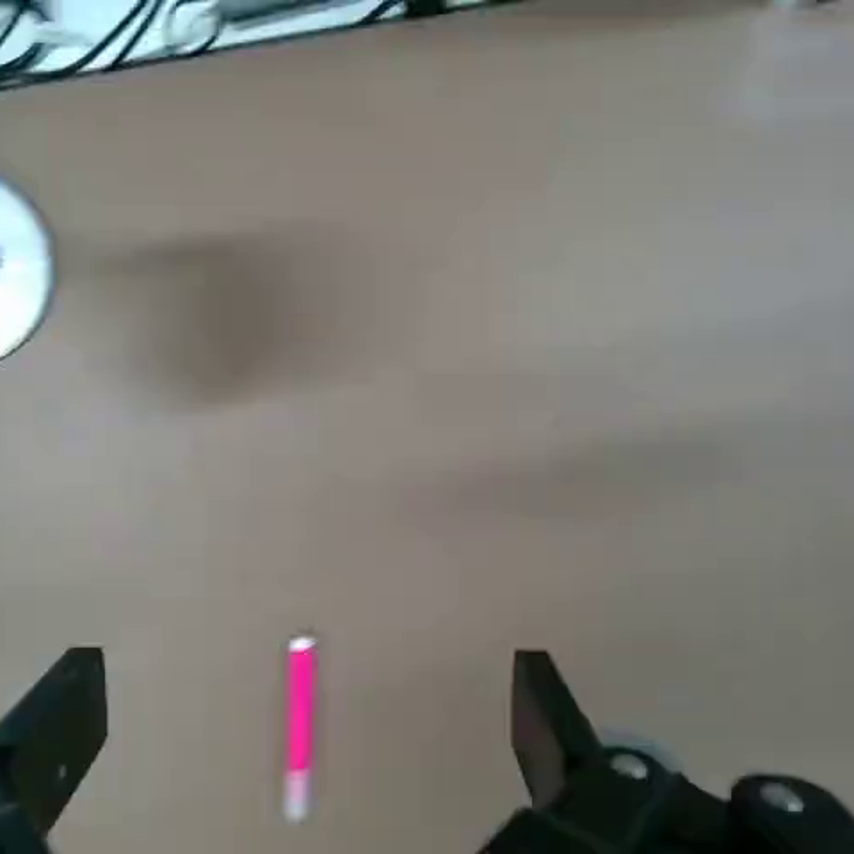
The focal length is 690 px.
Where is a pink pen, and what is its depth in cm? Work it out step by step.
Location: (299, 721)
Endpoints: (298, 821), (302, 636)
Span in the image = sqrt((302 - 298)^2 + (821 - 636)^2) = 185 px
Actual span: about 14.1 cm
Distance = focal length * actual span / span in the image = 690 * 14.1 / 185 = 52.6 cm
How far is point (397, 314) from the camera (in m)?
0.492
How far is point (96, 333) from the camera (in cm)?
49.2
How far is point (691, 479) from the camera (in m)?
0.500
